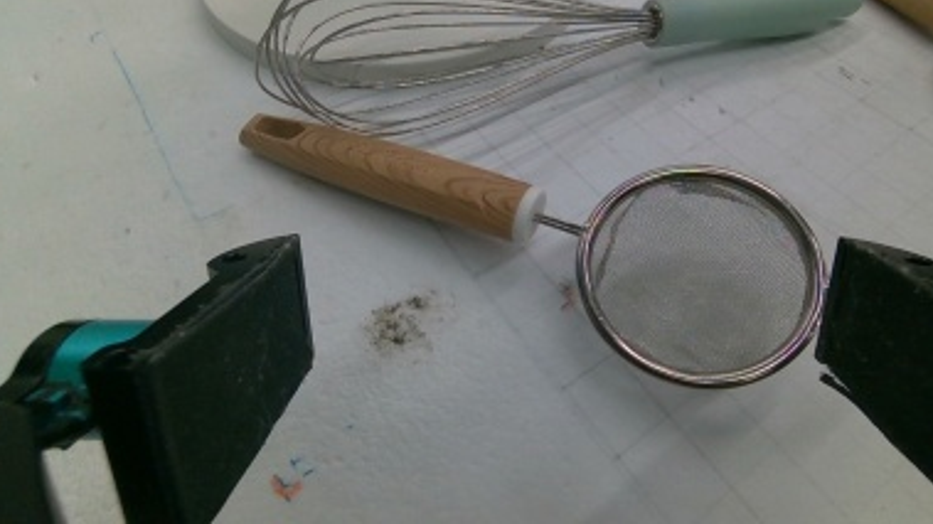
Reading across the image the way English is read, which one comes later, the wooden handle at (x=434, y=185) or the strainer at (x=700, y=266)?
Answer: the strainer
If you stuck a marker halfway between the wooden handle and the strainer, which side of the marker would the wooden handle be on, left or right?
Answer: left
